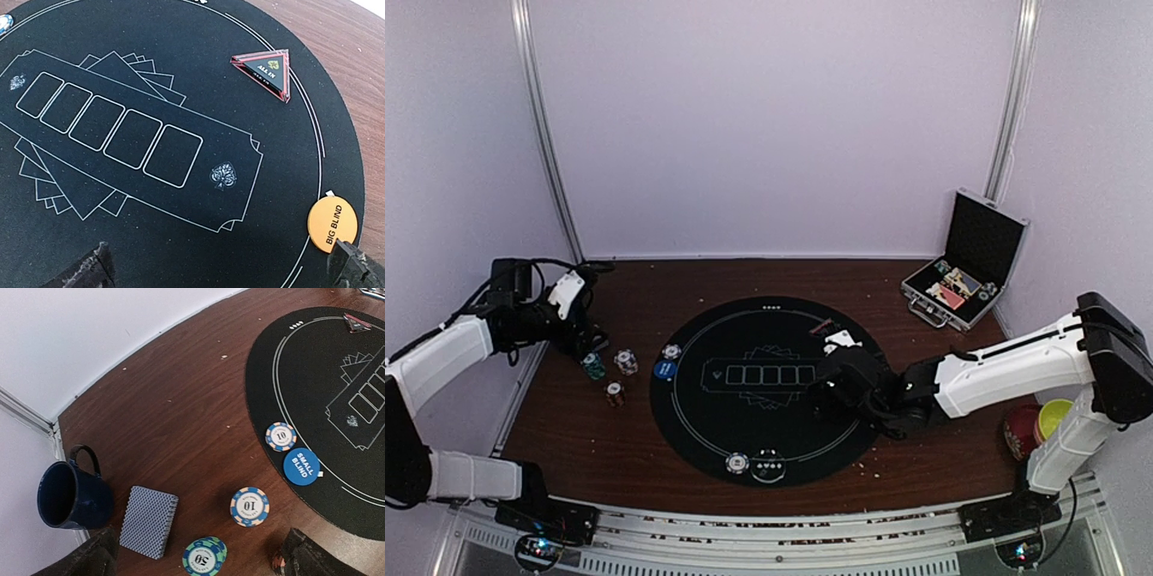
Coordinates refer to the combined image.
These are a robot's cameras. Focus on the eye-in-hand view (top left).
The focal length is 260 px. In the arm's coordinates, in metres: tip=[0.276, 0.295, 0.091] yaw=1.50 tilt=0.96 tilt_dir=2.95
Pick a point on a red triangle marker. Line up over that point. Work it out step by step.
Red triangle marker: pixel (265, 72)
Spot straight below the gripper: (205, 262)
Gap right in the image ≈ 0.056 m
Gap up in the image ≈ 0.170 m
Image right, in the arm's axes = (cos(yaw), sin(yaw)) = (cos(1.50), sin(1.50)) = (0.071, 0.997)
Image up, in the arm's axes = (-sin(yaw), cos(yaw)) = (-0.997, 0.071)
Move = gap right × image right + gap up × image up = 0.056 × (0.071, 0.997) + 0.170 × (-0.997, 0.071) = (-0.166, 0.068) m
Target = tip + move = (0.276, 0.295) + (-0.166, 0.068) = (0.110, 0.363) m
Length of the move = √((-0.166)² + 0.068²) = 0.179 m
Already lined up (within 0.02 m)? 0.179 ≥ 0.02, so no
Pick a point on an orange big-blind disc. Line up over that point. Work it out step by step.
Orange big-blind disc: pixel (332, 223)
Spot straight below the gripper: (205, 262)
Gap right in the image ≈ 0.103 m
Gap up in the image ≈ 0.024 m
Image right, in the arm's axes = (cos(yaw), sin(yaw)) = (cos(1.50), sin(1.50)) = (0.071, 0.997)
Image up, in the arm's axes = (-sin(yaw), cos(yaw)) = (-0.997, 0.071)
Move = gap right × image right + gap up × image up = 0.103 × (0.071, 0.997) + 0.024 × (-0.997, 0.071) = (-0.017, 0.104) m
Target = tip + move = (0.276, 0.295) + (-0.017, 0.104) = (0.259, 0.399) m
Length of the move = √((-0.017)² + 0.104²) = 0.105 m
Already lined up (within 0.02 m)? 0.105 ≥ 0.02, so no
